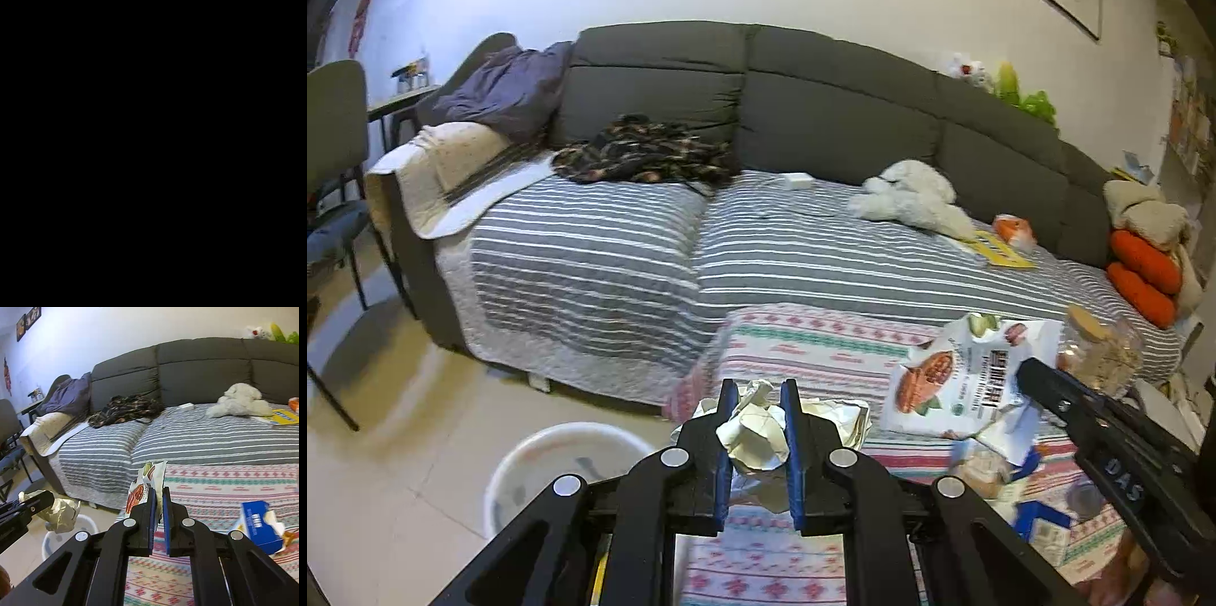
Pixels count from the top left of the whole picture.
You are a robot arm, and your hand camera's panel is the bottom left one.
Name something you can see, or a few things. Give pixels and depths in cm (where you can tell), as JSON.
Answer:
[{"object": "white nut snack bag", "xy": [148, 480], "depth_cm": 14.0}, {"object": "torn blue box", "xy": [260, 522], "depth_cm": 18.5}, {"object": "bin", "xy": [68, 534]}, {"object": "paper wad", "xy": [62, 511], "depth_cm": 14.9}]

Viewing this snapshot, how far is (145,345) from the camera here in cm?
95.3

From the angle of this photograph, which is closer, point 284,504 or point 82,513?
point 284,504

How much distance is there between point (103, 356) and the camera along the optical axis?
1093 millimetres

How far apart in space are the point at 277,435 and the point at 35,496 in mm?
575

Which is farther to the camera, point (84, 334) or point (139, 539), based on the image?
point (84, 334)

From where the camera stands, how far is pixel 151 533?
72 mm

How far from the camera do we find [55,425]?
2.637 feet

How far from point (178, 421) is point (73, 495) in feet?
2.303

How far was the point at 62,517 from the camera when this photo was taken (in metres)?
0.152

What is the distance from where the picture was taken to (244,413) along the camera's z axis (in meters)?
0.500

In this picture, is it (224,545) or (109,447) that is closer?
(224,545)

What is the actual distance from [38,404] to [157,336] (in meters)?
1.617

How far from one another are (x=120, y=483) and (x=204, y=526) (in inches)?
20.97

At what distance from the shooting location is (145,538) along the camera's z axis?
69 millimetres

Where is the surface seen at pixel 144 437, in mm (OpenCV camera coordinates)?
(-18, -73, 589)

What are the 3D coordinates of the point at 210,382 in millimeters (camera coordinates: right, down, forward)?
(337, -413, 744)

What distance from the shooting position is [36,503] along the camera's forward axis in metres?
0.130
